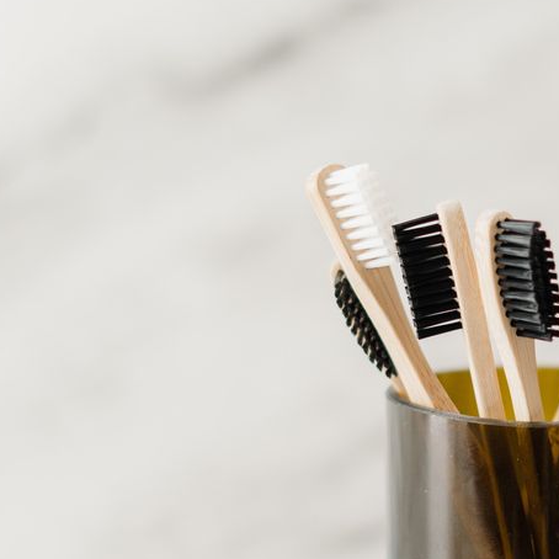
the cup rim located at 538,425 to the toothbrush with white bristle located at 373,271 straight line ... 6cm.
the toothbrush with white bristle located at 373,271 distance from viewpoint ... 71cm.
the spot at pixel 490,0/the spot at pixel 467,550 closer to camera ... The spot at pixel 467,550.
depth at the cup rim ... 69cm.
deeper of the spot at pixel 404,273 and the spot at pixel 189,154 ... The spot at pixel 189,154.
